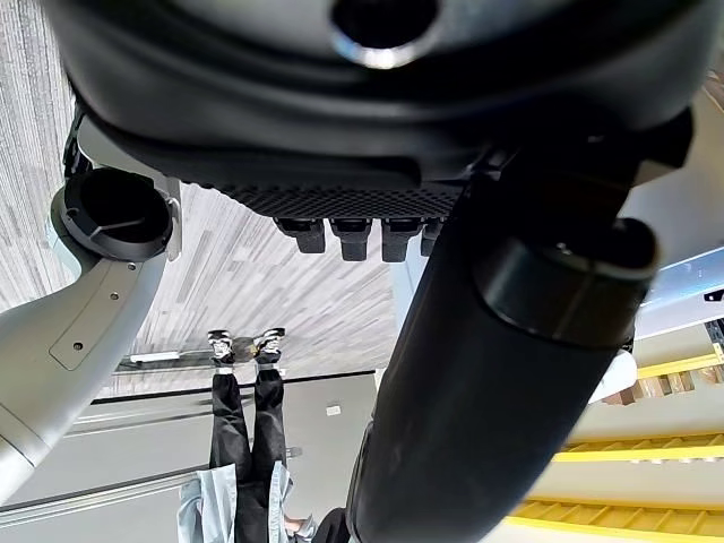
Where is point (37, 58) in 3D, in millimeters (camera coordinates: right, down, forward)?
(-481, -319, 467)

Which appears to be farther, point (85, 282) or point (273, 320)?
point (273, 320)

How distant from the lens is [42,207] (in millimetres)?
721

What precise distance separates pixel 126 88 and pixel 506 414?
0.078 m

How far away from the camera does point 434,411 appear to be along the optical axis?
0.218 ft

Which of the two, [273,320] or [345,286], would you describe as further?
[273,320]

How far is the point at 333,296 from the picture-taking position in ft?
4.714

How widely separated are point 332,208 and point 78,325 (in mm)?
281

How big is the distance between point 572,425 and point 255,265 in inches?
43.83

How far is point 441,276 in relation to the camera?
0.200ft

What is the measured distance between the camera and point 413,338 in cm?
6.9

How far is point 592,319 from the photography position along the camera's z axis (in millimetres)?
51

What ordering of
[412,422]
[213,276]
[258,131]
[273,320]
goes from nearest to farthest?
[258,131] < [412,422] < [213,276] < [273,320]

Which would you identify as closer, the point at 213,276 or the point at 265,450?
the point at 213,276

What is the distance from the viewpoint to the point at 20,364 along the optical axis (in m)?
0.230

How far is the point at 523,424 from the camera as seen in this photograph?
63 millimetres

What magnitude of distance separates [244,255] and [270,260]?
8.1 cm

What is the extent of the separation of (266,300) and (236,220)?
544 mm

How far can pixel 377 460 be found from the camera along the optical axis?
0.084 m

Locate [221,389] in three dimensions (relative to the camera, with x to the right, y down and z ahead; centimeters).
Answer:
(-75.8, 50.9, 165.2)

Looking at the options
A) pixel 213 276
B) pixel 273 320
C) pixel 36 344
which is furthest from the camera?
pixel 273 320

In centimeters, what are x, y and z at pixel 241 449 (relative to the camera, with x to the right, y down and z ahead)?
(-65.7, 79.3, 164.2)

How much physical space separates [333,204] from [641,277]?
0.208 ft
